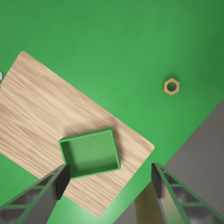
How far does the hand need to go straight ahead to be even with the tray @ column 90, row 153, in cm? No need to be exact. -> About 23cm
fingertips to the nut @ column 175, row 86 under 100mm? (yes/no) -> No
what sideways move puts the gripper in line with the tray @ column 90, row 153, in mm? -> Left by 61mm
